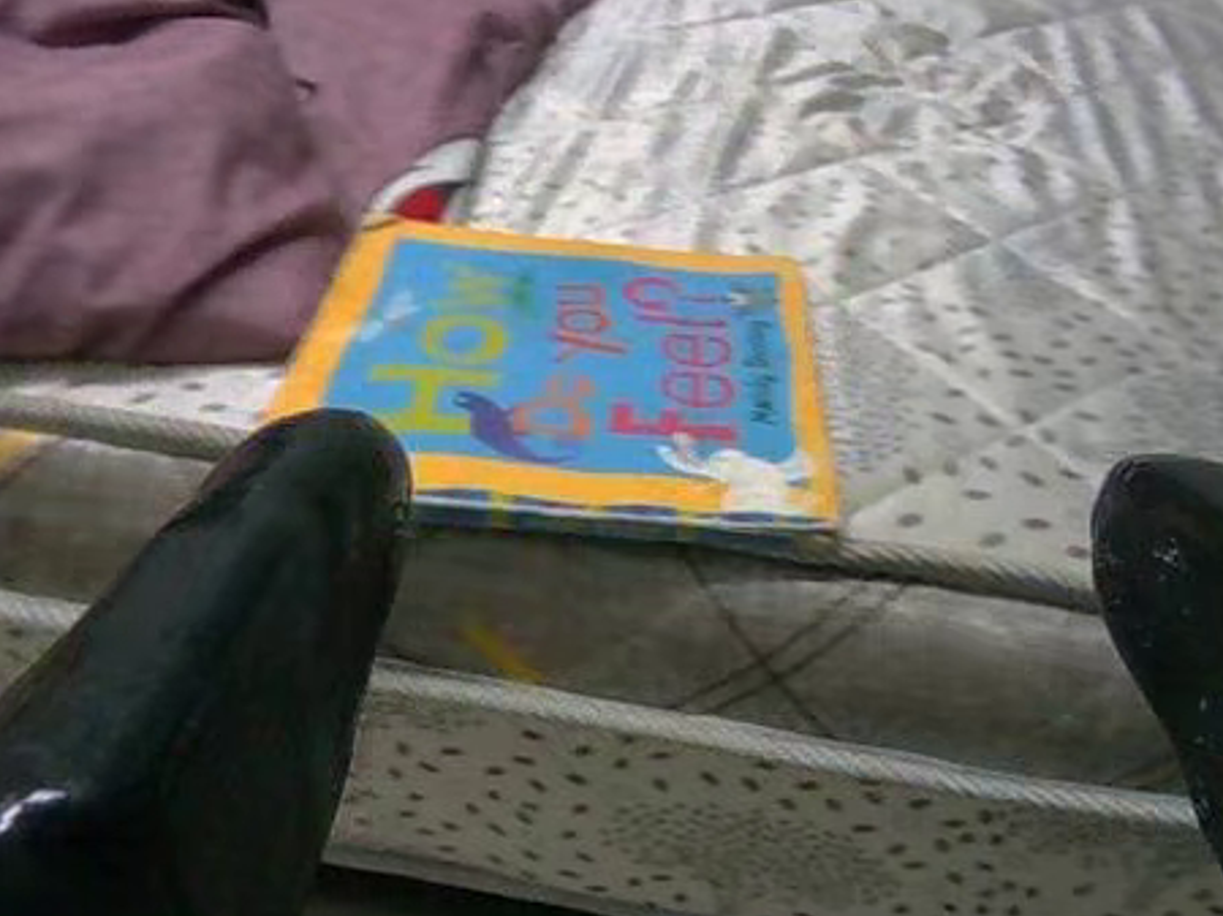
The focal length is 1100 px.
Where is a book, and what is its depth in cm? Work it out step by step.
Pixel: (563, 381)
Opposite edges: (294, 357), (822, 410)
Apparent size = √((822 - 294)² + (410 - 357)²) = 531 px
Real size ≈ 19.3 cm
Distance = focal length × real size / apparent size = 1100 × 19.3 / 531 = 40.0 cm
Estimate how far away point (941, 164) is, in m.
0.58
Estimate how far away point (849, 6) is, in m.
0.76
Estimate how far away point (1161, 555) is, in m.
0.09
